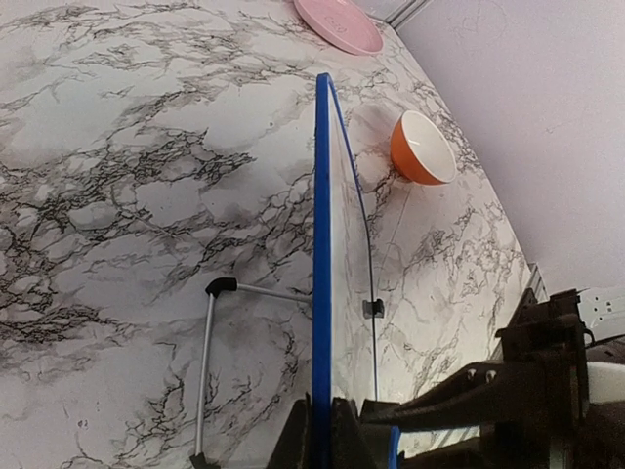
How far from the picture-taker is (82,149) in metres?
0.221

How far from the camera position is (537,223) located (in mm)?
672

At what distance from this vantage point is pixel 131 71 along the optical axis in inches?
10.51

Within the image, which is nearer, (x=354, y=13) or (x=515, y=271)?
(x=354, y=13)

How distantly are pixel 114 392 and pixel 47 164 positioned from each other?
0.604 ft

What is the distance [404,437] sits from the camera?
30.7 cm

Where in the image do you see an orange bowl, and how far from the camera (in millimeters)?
[423,148], 470 millimeters

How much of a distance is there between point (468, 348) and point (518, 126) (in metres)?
0.532

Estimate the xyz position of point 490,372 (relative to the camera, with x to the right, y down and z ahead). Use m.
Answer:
(0.081, 0.062, 0.132)

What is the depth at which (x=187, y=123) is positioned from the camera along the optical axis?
11.33 inches

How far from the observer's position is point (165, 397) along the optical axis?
7.98 inches

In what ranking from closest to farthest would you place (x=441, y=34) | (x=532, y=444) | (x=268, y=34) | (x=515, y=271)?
1. (x=532, y=444)
2. (x=268, y=34)
3. (x=515, y=271)
4. (x=441, y=34)

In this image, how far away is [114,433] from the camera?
0.172 meters

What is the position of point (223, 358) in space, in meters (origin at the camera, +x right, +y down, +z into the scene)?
(-0.074, 0.091, 0.238)

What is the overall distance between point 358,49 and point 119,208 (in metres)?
0.462

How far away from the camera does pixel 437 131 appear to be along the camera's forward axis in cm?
46.2

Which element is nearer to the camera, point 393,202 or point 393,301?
point 393,301

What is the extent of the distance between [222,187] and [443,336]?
1.057 ft
